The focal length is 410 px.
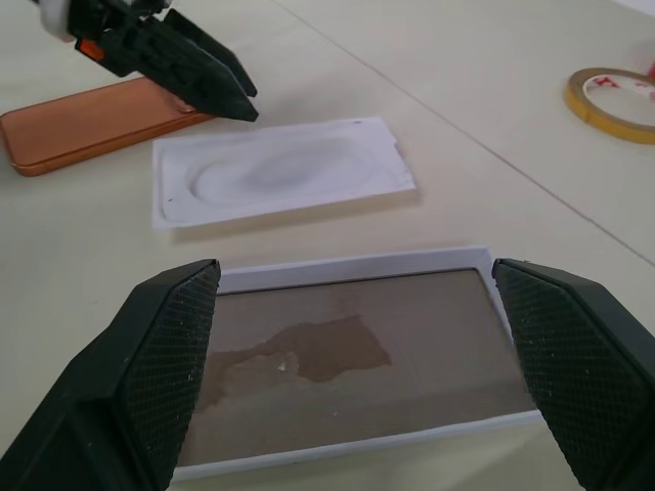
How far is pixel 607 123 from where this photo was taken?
0.336 m

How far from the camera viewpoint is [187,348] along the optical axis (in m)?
0.078

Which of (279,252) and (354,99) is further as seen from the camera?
(354,99)

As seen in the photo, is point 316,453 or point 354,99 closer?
point 316,453

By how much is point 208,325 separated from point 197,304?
0.40 inches

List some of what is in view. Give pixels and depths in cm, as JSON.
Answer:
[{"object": "white box", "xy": [348, 360], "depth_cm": 19.5}]

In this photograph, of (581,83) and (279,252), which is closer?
(279,252)

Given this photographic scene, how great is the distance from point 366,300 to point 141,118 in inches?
8.94

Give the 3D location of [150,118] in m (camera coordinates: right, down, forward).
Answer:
(-0.132, -0.098, 0.310)

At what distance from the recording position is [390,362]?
7.67 inches

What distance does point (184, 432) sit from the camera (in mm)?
75

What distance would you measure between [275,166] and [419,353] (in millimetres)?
165

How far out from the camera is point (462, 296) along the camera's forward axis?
22.2cm

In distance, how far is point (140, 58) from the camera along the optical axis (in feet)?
0.742

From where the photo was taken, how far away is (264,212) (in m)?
0.257

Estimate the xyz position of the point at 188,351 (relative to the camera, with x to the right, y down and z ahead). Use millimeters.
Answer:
(-26, 21, 79)

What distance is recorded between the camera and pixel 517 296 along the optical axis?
0.091 m

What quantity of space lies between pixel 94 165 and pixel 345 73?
0.777ft
